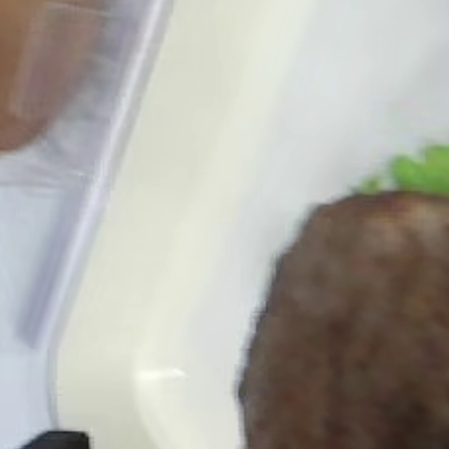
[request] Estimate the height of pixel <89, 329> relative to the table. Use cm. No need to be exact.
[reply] 2 centimetres
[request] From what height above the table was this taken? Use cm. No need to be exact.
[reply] 16 centimetres
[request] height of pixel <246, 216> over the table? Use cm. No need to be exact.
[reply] 0 centimetres
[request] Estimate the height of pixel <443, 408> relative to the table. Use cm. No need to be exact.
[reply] 4 centimetres
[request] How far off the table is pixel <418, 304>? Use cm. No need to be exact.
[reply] 4 centimetres
